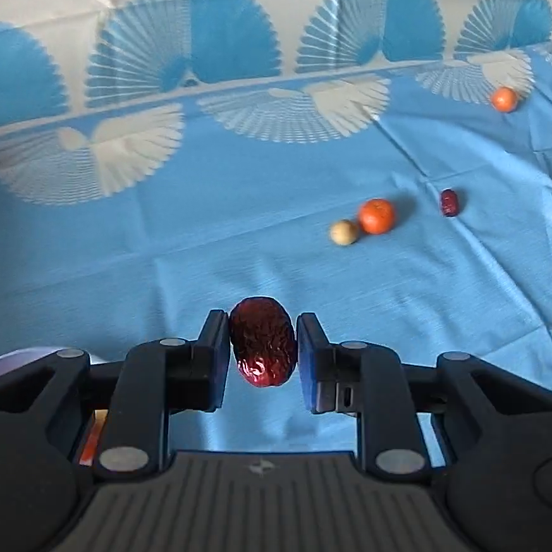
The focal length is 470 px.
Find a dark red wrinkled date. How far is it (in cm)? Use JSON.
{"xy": [263, 335], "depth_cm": 13.4}
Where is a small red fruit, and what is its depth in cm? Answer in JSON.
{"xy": [449, 198], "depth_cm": 47.5}
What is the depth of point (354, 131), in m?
0.58
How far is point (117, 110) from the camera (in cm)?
59.7
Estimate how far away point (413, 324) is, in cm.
38.2
